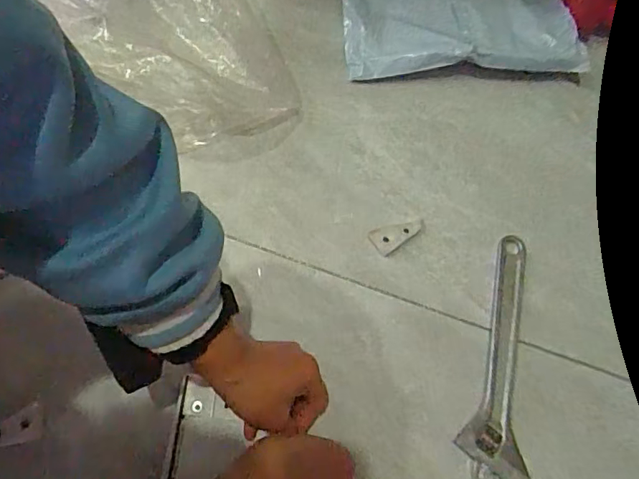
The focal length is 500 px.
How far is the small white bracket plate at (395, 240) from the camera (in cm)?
51.0
